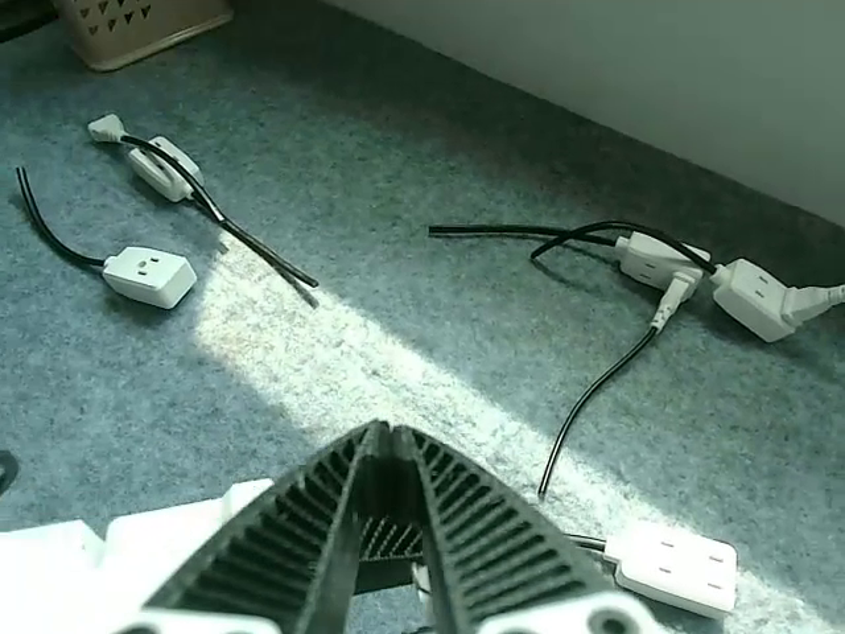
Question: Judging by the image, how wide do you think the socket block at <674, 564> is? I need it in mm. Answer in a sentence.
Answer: The true width of the socket block at <674, 564> is 34 mm.

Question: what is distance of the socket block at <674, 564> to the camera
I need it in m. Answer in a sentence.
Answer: The camera sees the socket block at <674, 564> at a depth of 0.280 m.

